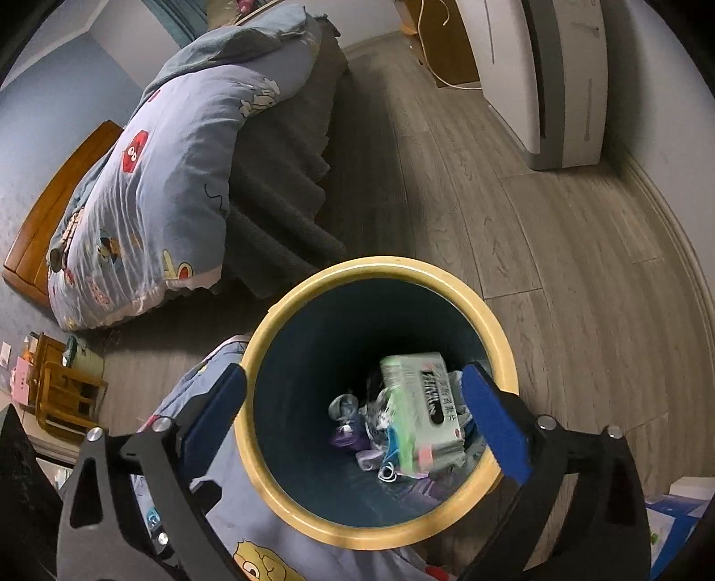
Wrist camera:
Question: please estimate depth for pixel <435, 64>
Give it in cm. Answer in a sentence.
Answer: The z-distance from the camera to pixel <435, 64> is 77.4 cm.

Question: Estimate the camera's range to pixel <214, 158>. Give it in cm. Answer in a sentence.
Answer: Measured from the camera, pixel <214, 158> is 24.9 cm away.

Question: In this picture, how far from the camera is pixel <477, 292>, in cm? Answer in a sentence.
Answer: The estimated depth of pixel <477, 292> from the camera is 47.1 cm.

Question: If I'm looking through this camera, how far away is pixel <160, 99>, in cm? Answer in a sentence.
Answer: From the lens, pixel <160, 99> is about 30.3 cm away.

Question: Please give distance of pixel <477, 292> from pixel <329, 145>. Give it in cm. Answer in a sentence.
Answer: The distance separating pixel <477, 292> and pixel <329, 145> is roughly 79.8 cm.

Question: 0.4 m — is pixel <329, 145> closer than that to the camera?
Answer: no

